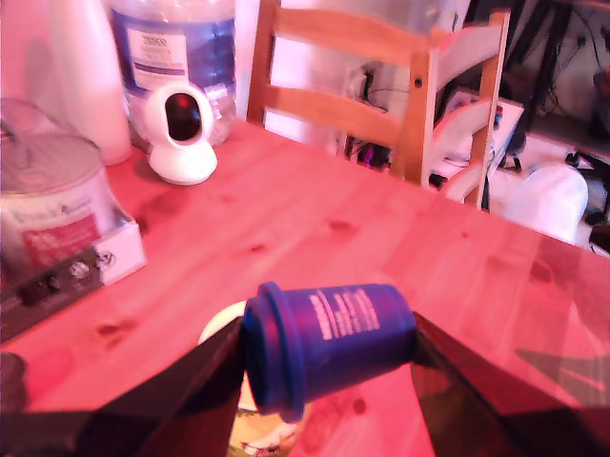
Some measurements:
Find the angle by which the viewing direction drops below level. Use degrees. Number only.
38
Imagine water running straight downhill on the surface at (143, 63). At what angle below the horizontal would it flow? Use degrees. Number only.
89
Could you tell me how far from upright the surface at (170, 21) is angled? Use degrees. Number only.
14
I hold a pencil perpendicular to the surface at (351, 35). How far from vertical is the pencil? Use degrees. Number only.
80
